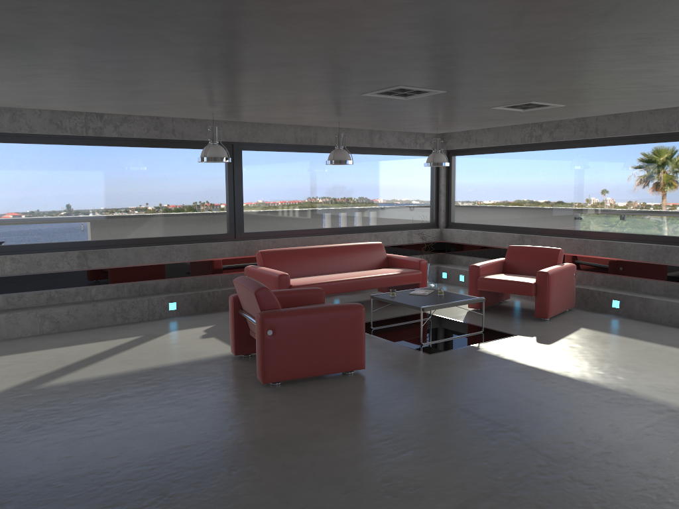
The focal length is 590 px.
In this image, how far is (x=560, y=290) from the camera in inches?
312

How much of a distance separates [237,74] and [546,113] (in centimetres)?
415

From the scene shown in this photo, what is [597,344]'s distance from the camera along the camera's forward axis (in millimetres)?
6595

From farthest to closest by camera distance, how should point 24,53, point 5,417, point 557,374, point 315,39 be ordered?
point 557,374
point 5,417
point 24,53
point 315,39

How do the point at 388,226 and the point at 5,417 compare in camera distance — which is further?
the point at 388,226

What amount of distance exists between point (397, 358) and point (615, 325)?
3.21m

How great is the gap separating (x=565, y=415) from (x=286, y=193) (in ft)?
19.8

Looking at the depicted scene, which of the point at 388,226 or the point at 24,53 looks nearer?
the point at 24,53

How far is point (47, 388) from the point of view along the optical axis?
207 inches

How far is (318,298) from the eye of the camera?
6.42 m

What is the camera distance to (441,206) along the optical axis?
37.0 ft

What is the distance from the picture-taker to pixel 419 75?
461 centimetres

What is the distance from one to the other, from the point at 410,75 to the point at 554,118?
12.3 ft

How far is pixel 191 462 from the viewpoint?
12.5 ft

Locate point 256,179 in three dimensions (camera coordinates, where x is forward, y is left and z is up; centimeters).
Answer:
(919, 129, 118)

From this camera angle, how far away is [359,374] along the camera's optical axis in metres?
5.61

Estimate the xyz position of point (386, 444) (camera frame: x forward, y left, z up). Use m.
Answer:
(4.07, -0.32, -1.31)

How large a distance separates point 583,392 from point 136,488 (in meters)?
3.68

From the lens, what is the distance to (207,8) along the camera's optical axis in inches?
113

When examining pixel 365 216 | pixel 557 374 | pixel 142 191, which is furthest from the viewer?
pixel 365 216

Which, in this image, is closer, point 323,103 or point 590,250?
point 323,103

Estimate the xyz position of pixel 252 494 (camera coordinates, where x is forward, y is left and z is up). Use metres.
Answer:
(3.41, 0.51, -1.40)

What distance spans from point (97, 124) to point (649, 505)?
7265 millimetres
